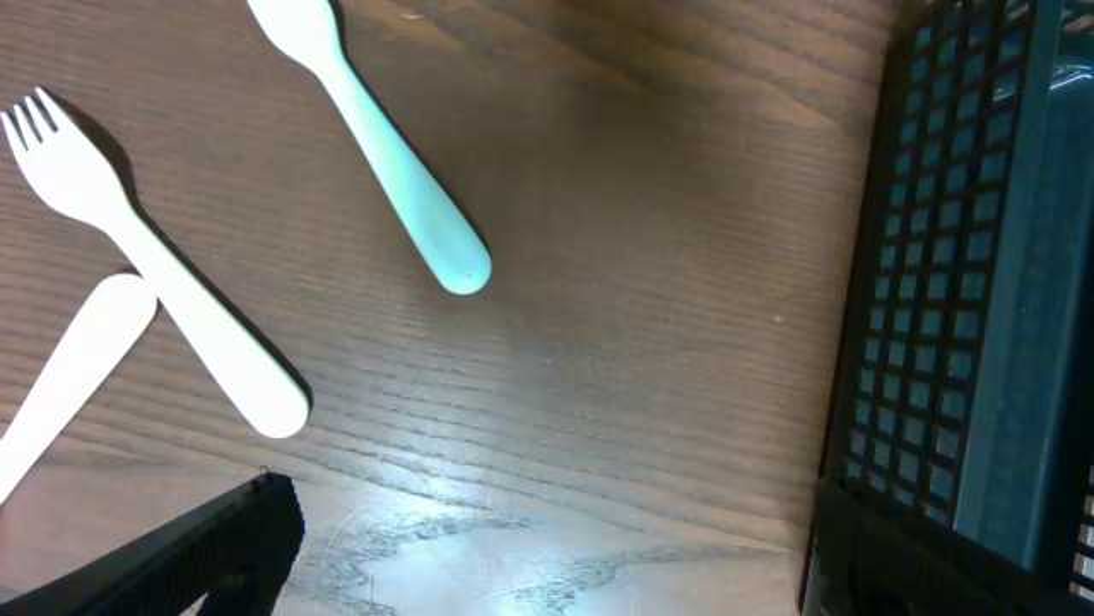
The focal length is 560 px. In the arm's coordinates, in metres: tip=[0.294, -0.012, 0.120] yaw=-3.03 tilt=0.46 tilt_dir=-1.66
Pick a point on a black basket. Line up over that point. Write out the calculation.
Black basket: at (963, 428)
Spot straight below the gripper: (516, 391)
Error right in the picture ≈ 0.128 m
Error up in the picture ≈ 0.000 m
Picture right, in the arm's axes = (cos(yaw), sin(yaw)) = (cos(-3.03), sin(-3.03)) = (-0.994, -0.111)
Picture up, in the arm's axes = (-sin(yaw), cos(yaw)) = (0.111, -0.994)
Move = error right · picture right + error up · picture up = 0.128 · (-0.994, -0.111) + 0.000 · (0.111, -0.994) = (-0.127, -0.014) m
Target = tip + move = (0.294, -0.012) + (-0.127, -0.014) = (0.167, -0.026) m
Length of the move = √((-0.127)² + (-0.014)²) = 0.128 m
Lined up before the move (within 0.02 m)? 0.128 ≥ 0.02, so no
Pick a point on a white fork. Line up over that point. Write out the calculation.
White fork: at (70, 173)
Spot straight below the gripper: (516, 391)
Error right in the picture ≈ -0.166 m
Error up in the picture ≈ 0.083 m
Picture right, in the arm's axes = (cos(yaw), sin(yaw)) = (cos(-3.03), sin(-3.03)) = (-0.994, -0.111)
Picture up, in the arm's axes = (-sin(yaw), cos(yaw)) = (0.111, -0.994)
Move = error right · picture right + error up · picture up = -0.166 · (-0.994, -0.111) + 0.083 · (0.111, -0.994) = (0.174, -0.064) m
Target = tip + move = (0.294, -0.012) + (0.174, -0.064) = (0.468, -0.076) m
Length of the move = √(0.174² + (-0.064)²) = 0.185 m
Lined up before the move (within 0.02 m)? 0.185 ≥ 0.02, so no
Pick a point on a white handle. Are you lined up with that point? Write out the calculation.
White handle: at (115, 315)
Spot straight below the gripper: (516, 391)
Error right in the picture ≈ -0.154 m
Error up in the picture ≈ 0.030 m
Picture right, in the arm's axes = (cos(yaw), sin(yaw)) = (cos(-3.03), sin(-3.03)) = (-0.994, -0.111)
Picture up, in the arm's axes = (-sin(yaw), cos(yaw)) = (0.111, -0.994)
Move = error right · picture right + error up · picture up = -0.154 · (-0.994, -0.111) + 0.030 · (0.111, -0.994) = (0.156, -0.013) m
Target = tip + move = (0.294, -0.012) + (0.156, -0.013) = (0.450, -0.025) m
Length of the move = √(0.156² + (-0.013)²) = 0.157 m
Lined up (within 0.02 m)? 0.157 ≥ 0.02, so no
